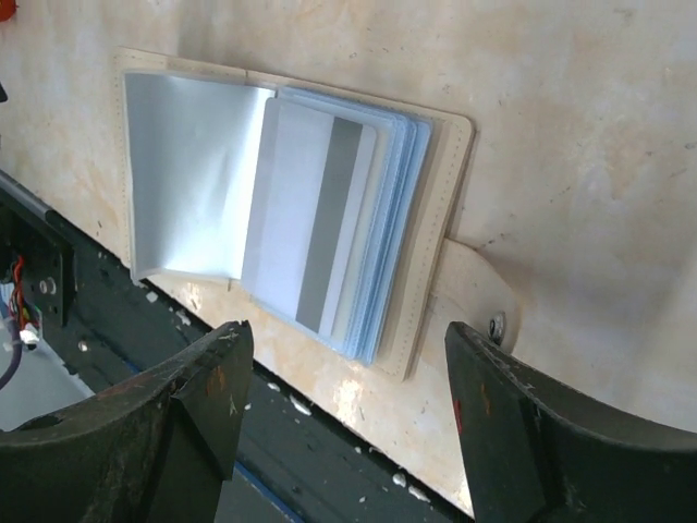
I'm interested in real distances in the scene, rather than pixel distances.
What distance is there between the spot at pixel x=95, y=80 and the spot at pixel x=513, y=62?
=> ~255 millimetres
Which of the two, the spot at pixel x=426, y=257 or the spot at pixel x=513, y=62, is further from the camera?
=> the spot at pixel x=426, y=257
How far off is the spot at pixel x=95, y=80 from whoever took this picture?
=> ~287 millimetres
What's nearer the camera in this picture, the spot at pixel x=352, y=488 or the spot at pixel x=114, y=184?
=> the spot at pixel x=352, y=488
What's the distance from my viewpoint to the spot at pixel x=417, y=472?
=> ~193 millimetres
